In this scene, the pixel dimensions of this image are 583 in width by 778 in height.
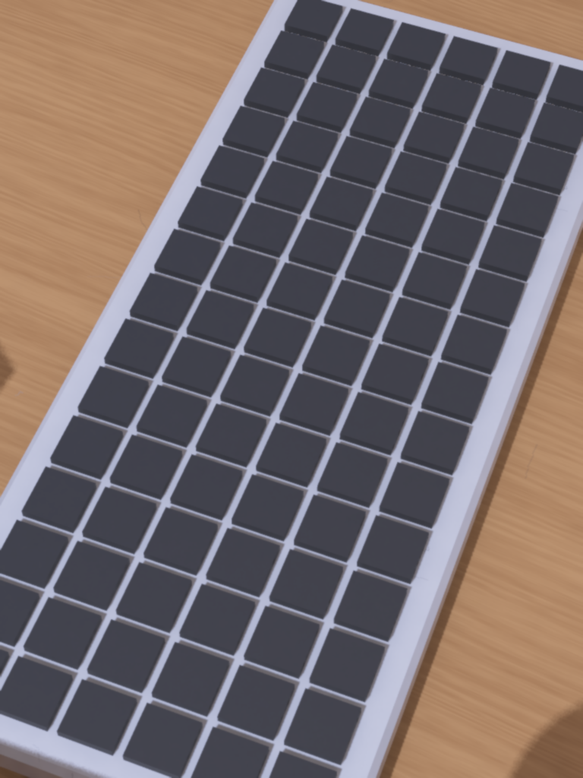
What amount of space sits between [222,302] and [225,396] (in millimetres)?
35

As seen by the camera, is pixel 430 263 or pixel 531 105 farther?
pixel 531 105

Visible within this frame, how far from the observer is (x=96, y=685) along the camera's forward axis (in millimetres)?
461

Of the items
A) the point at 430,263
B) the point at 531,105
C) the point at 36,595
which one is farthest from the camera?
the point at 531,105

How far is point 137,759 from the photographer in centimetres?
44.9

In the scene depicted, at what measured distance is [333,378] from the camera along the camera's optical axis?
1.701ft

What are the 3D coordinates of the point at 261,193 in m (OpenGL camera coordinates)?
(-0.010, 0.063, -0.557)

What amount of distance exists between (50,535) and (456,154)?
0.191 metres

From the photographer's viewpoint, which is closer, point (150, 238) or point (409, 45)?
point (150, 238)

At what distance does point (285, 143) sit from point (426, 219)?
0.055m

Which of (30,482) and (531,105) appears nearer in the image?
(30,482)

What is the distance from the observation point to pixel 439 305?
21.06 inches

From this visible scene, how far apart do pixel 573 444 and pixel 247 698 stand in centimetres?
13.4

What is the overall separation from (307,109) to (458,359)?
112 millimetres

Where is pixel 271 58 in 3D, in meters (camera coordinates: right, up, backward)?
(-0.007, 0.113, -0.590)

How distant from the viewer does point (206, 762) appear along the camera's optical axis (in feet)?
1.472

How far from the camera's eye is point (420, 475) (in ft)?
1.632

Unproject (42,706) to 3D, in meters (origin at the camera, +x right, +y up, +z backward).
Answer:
(-0.066, -0.084, -0.457)

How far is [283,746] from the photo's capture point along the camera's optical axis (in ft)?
1.490

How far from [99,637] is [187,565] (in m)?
0.031

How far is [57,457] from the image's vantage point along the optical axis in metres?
0.501

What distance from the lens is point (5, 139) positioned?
59.2 cm

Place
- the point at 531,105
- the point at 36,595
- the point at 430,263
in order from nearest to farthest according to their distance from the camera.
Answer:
the point at 36,595
the point at 430,263
the point at 531,105
